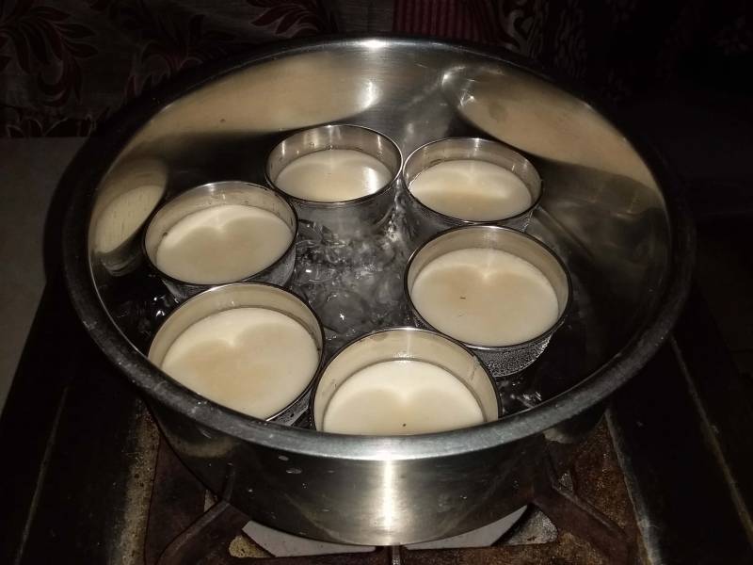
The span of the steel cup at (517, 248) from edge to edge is 6.7 centimetres.
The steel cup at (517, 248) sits 43.9 centimetres from the camera.
